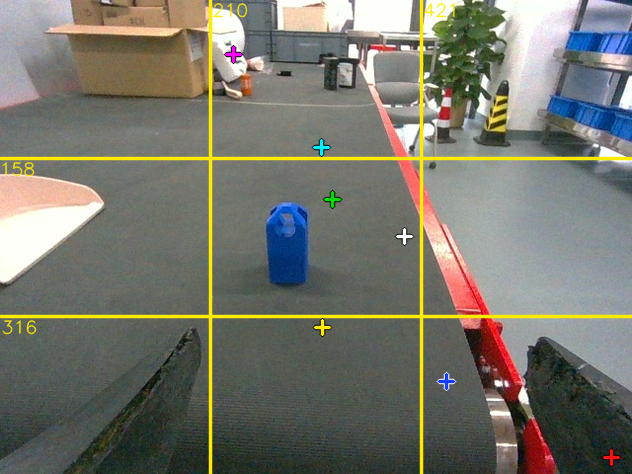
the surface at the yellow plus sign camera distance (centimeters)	42
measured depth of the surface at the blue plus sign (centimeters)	36
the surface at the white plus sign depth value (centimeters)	60
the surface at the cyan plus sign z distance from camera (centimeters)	102
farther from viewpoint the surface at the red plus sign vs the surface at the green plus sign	surface at the green plus sign
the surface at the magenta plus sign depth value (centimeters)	209
